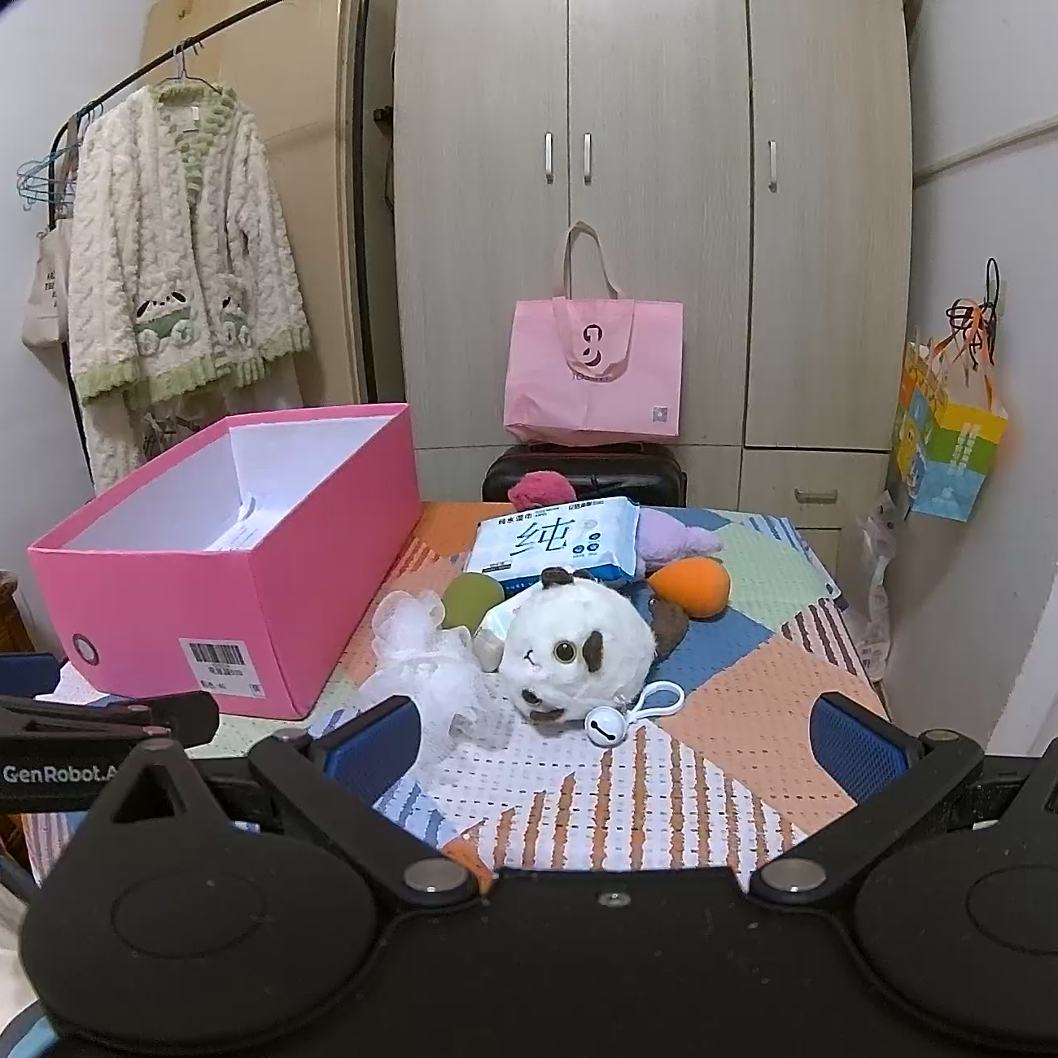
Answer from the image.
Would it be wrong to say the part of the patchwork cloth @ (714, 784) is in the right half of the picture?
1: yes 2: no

2

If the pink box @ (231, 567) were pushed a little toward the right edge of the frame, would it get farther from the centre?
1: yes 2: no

2

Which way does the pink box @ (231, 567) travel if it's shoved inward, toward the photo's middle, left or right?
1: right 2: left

1

